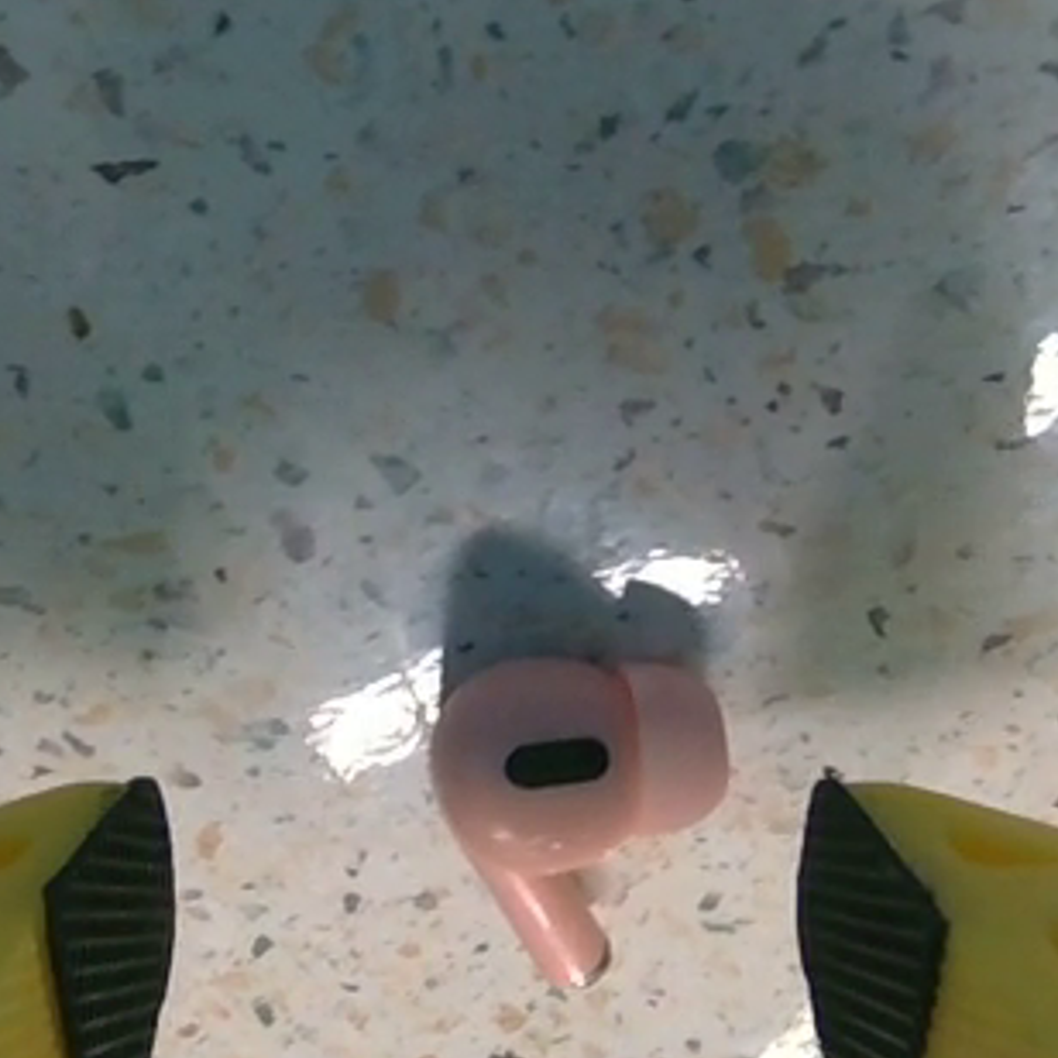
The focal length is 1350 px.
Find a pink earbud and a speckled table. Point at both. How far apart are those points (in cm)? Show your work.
Pink earbud: at (571, 767), depth ≈ 9.3 cm
Speckled table: at (49, 32), depth ≈ 8.7 cm
Gap across the image ≈ 6.0 cm
Depth gap = 9.3 − 8.7 = 0.6 cm
Distance = √(gap across the image² + depth gap²) = √(6.0² + 0.6²) = 6.0 cm
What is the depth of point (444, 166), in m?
0.089
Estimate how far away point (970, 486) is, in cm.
9.6
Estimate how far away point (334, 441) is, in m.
0.098
